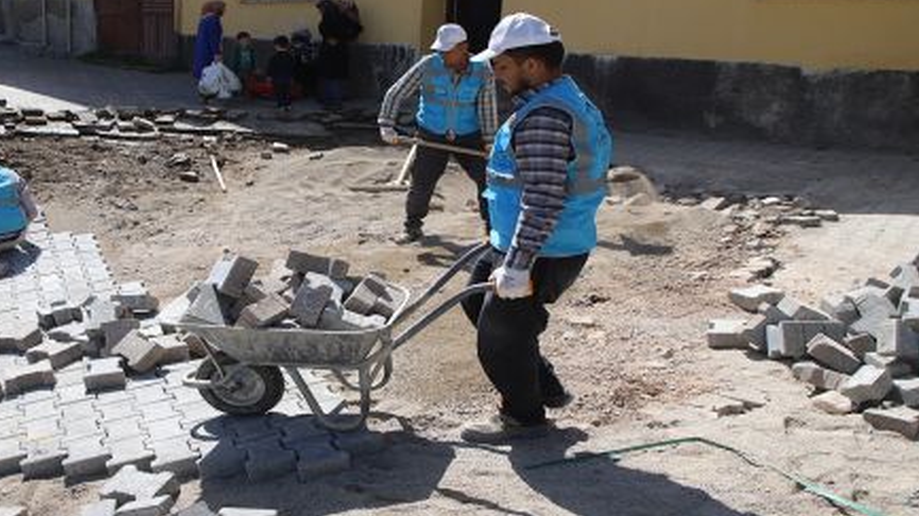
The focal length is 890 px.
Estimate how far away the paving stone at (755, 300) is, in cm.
550.8
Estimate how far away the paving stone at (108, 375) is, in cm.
468.4
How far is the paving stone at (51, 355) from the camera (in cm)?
505.5
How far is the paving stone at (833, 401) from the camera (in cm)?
409.4
